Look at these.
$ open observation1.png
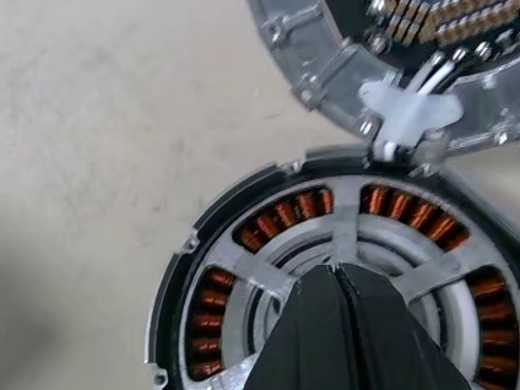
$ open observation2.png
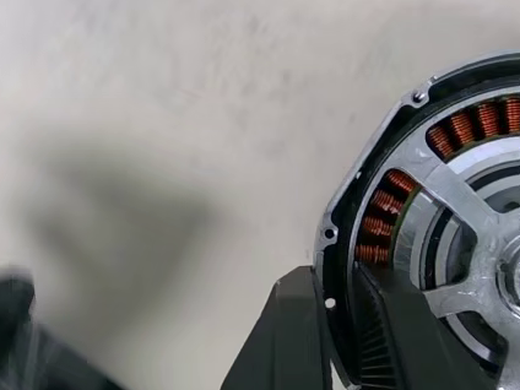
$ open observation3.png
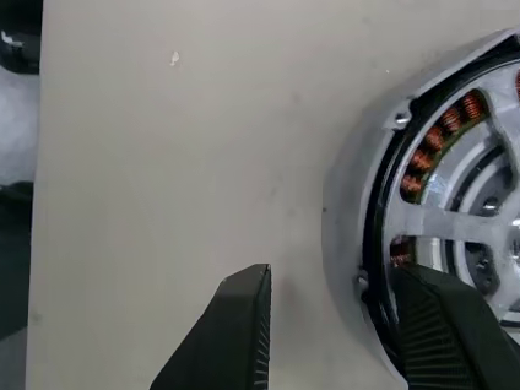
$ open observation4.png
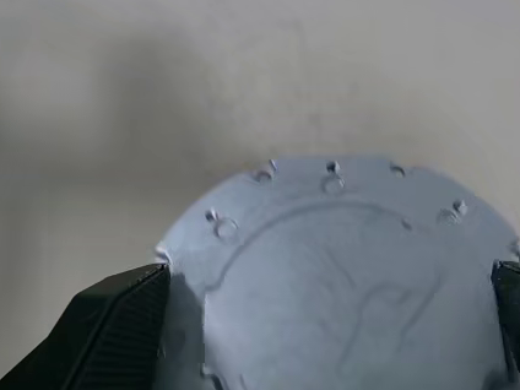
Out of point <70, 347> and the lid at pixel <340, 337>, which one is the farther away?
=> the lid at pixel <340, 337>
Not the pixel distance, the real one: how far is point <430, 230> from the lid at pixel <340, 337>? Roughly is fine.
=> 0.03 m
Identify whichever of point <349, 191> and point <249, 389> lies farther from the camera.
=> point <349, 191>
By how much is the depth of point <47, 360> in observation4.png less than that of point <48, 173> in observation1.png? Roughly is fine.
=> 0.13 m
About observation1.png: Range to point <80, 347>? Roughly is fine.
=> 0.15 m
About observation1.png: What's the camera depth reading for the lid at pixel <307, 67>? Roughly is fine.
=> 0.12 m
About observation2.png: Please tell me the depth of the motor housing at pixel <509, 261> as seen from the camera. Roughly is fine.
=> 0.09 m
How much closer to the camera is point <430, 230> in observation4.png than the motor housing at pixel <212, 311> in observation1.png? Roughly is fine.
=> 0.02 m
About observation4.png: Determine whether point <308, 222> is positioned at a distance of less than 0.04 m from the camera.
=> no
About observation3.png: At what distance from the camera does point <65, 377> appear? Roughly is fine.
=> 0.12 m
